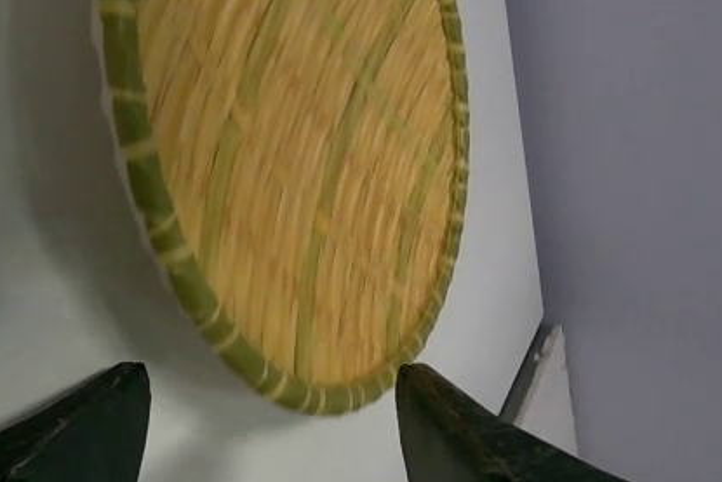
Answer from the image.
Centering the tool tip on the plate at (289, 136) calls for a sideways translation of 0.5 cm right.
The plate at (289, 136) lies ahead of the gripper tips, along the gripper axis, by 6.8 cm.
